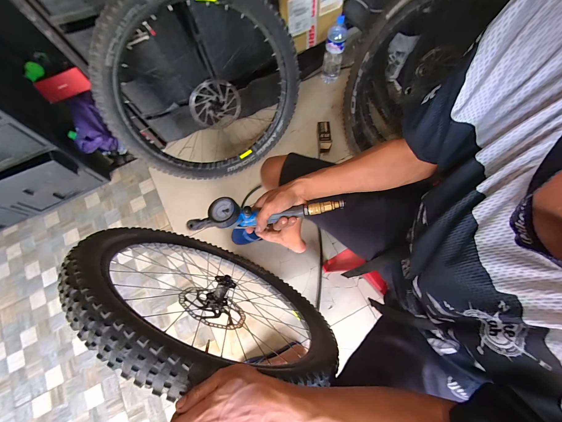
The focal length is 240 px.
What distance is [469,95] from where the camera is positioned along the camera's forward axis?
251 mm

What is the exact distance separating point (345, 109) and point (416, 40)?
0.41 metres

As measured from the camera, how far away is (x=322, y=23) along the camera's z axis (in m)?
1.05

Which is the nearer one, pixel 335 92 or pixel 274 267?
pixel 274 267

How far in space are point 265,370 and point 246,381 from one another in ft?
0.31

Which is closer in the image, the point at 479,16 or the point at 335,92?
the point at 479,16

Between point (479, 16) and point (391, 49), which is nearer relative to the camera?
point (479, 16)

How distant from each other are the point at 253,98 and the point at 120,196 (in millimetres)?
778

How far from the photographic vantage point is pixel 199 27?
791 mm

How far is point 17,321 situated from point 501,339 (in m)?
1.56

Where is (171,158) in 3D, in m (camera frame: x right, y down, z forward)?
(-0.432, -0.208, 0.962)

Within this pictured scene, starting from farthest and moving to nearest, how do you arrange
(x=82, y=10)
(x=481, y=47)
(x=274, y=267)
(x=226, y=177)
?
(x=226, y=177) > (x=274, y=267) > (x=82, y=10) > (x=481, y=47)

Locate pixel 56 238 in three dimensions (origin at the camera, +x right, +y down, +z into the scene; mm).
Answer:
(-1020, 127, 1109)

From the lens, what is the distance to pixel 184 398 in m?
0.33

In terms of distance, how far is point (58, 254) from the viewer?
1089 mm

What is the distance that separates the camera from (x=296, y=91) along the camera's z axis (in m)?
1.01

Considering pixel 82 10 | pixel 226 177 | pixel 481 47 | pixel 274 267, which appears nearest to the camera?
pixel 481 47

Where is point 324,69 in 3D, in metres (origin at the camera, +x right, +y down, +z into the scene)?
(0.216, -0.698, 1.206)

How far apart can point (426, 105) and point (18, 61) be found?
4.626 feet

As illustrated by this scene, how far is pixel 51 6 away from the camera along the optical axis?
61.9 centimetres

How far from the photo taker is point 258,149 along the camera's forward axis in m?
1.10

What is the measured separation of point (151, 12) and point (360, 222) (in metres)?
0.77

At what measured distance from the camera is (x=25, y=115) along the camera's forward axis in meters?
0.97
